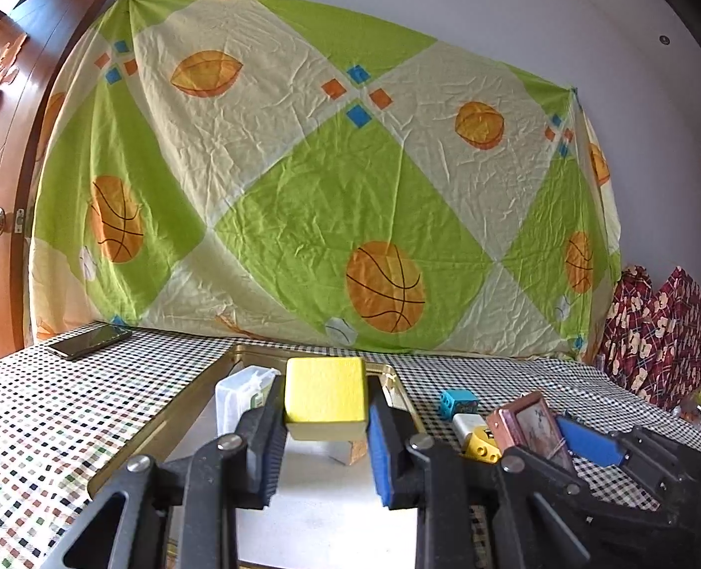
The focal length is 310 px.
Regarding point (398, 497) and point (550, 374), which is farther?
point (550, 374)

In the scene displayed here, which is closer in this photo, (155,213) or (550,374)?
(155,213)

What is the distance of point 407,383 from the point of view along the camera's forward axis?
440 mm

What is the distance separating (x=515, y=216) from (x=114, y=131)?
0.832 m

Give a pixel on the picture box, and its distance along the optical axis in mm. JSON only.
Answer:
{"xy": [531, 428], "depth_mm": 136}

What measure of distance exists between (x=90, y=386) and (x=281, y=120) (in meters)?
0.498

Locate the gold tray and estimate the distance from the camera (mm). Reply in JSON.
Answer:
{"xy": [155, 429], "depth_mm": 160}

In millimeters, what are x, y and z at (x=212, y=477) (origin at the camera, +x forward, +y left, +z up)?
(56, 32, -45)

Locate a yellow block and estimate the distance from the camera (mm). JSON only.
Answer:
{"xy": [325, 391], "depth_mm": 97}

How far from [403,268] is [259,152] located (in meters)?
0.321

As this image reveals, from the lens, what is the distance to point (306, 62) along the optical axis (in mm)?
465

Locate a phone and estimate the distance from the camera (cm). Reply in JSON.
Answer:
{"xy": [88, 340], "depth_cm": 34.2}

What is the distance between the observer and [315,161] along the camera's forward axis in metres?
0.488

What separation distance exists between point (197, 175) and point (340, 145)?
252mm

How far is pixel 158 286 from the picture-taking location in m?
0.463

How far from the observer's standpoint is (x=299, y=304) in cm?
52.5

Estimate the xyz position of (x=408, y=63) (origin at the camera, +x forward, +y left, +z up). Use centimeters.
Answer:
(50.7, -13.0, 46.3)

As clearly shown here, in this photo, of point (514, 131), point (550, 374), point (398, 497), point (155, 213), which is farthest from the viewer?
point (514, 131)

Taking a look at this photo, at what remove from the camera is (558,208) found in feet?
1.996

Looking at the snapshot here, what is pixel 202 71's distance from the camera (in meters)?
0.422

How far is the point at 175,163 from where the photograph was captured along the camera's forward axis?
1.457 ft
